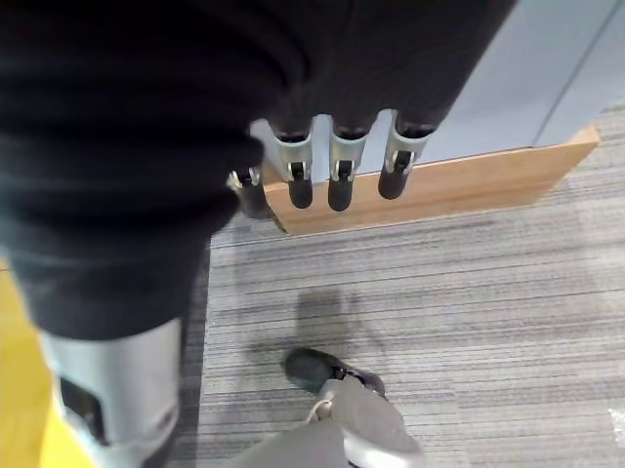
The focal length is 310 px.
Query: Compute the depth of the spot at (404, 89) in camera coordinates. [inches]
Result: Roughly 3.7 inches
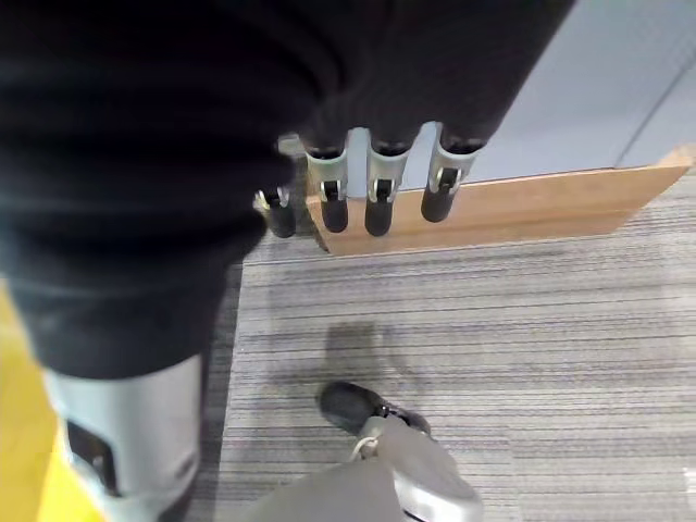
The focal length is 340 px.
Query: Compute the depth of the spot at (618, 246) in camera coordinates. [inches]
Result: Roughly 22.8 inches
